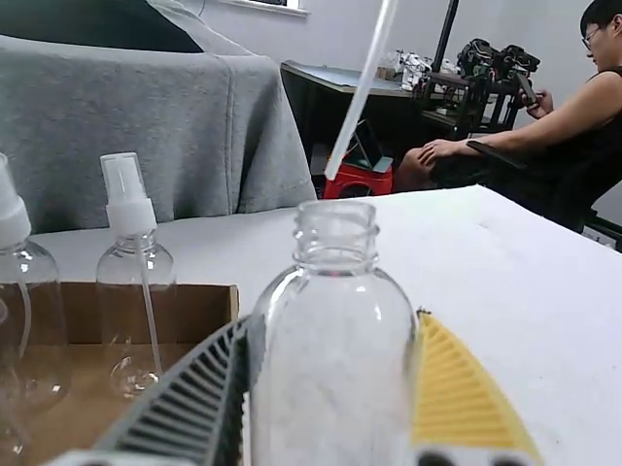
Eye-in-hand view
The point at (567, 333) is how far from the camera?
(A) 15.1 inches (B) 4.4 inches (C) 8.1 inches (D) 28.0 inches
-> A
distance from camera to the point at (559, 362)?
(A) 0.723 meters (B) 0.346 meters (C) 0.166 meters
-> B
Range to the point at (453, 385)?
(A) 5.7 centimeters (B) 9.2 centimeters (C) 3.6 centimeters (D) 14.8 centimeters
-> B
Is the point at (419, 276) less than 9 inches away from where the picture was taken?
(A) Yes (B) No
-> B
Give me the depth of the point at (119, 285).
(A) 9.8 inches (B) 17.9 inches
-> A
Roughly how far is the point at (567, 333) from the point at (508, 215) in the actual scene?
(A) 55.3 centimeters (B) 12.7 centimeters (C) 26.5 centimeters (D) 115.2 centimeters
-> C
